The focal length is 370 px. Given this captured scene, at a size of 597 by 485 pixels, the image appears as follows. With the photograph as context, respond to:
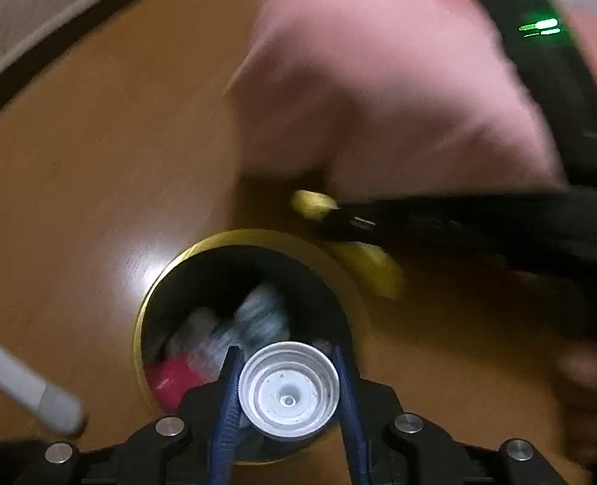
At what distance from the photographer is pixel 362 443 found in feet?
0.231

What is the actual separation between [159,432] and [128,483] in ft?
0.055

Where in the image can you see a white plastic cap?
(288, 399)

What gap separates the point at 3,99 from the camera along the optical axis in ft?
1.850

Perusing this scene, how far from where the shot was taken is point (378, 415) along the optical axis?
0.079 meters

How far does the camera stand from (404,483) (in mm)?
58

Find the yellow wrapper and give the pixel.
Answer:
[367,265]

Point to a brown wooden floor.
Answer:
(54, 187)

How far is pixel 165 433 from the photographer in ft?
0.220

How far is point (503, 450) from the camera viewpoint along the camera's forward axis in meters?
0.059

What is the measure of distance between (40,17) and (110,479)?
3.071 ft

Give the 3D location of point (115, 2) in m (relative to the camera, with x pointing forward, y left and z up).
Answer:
(0.726, 0.459, 0.629)

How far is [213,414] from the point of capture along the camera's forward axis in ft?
0.257

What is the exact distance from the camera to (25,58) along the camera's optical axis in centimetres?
61.2

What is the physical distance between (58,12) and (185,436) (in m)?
0.971

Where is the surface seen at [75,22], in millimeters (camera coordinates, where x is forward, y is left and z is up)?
(679, 541, 558)
